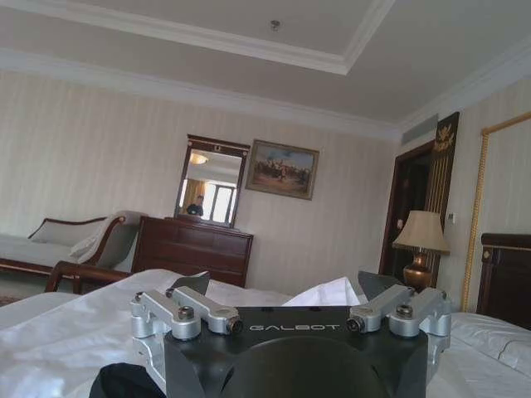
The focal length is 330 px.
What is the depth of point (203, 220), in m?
3.818
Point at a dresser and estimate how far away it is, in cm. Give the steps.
Location: (183, 246)
Endpoints: (137, 241), (249, 257)
Size in the image = sqrt((249 - 137)^2 + (257 - 241)^2) = 113 px
Physical size ≈ 115.1 cm
Depth = focal length * physical size / size in the image = 330 * 115.1 / 113 = 336.1 cm
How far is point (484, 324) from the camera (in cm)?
170.1
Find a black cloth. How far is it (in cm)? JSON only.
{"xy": [119, 381], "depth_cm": 50.7}
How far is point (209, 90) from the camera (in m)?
3.906
